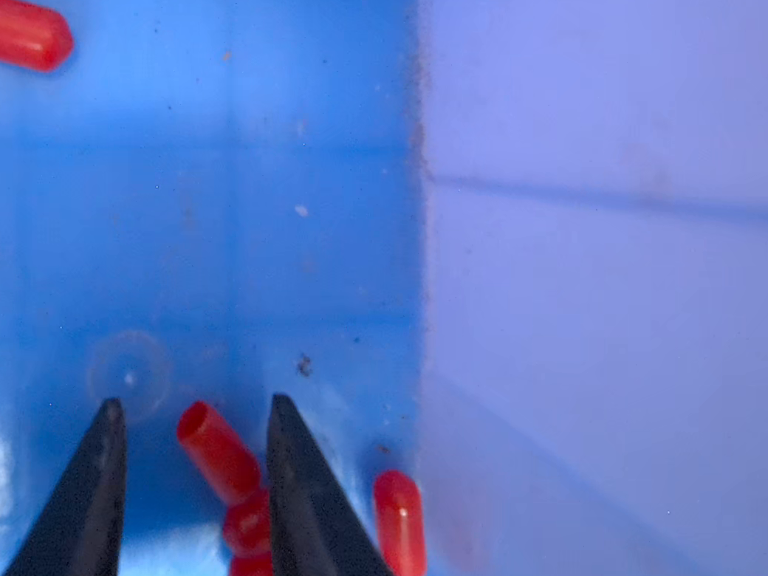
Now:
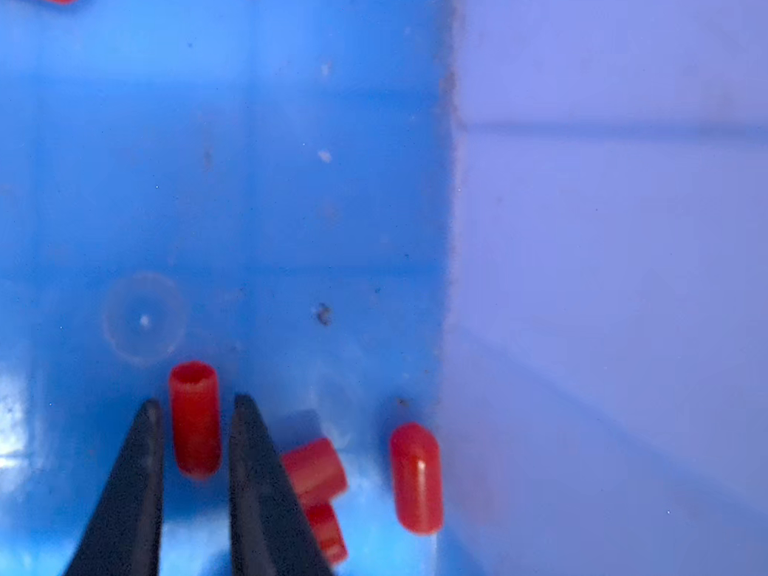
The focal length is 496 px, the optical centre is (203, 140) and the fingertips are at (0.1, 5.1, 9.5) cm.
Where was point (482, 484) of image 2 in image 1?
[462, 531]
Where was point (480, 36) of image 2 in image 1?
[444, 93]
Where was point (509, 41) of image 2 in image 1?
[471, 102]
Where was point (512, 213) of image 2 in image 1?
[480, 265]
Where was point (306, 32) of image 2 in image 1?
[282, 92]
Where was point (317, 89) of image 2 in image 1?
[293, 147]
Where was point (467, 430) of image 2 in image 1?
[446, 474]
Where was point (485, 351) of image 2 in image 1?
[459, 397]
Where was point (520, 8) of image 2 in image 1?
[480, 72]
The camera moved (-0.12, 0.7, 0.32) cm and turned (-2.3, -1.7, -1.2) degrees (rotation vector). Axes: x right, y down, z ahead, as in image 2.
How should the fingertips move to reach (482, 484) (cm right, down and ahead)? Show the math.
In image 1: (462, 531)
Lens distortion: small, but non-square pixels can throw off triangulation
Estimated depth ~ 9.1 cm
Right of the camera ~ 5.2 cm
Down from the camera ~ 5.9 cm
Offset = (right, down, depth) - fingertips = (5.2, 5.9, 9.1) - (0.1, 5.1, 9.5) = (5.1, 0.8, -0.4) cm
Would the fingertips close on that exact spot? no
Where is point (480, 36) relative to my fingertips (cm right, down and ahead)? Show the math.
In image 1: (444, 93)
Lens distortion: small, but non-square pixels can throw off triangulation
Estimated depth ~ 9.4 cm
Right of the camera = (x - centre x) * depth / focal length = (480 - 203) * 9.4 / 496 = 5.2 cm
Down from the camera = (y - centre y) * depth / focal length = (36 - 140) * 9.4 / 496 = -2.0 cm
Offset = (right, down, depth) - fingertips = (5.2, -2.0, 9.4) - (0.1, 5.1, 9.5) = (5.1, -7.1, -0.1) cm
Would the fingertips close on that exact spot? no
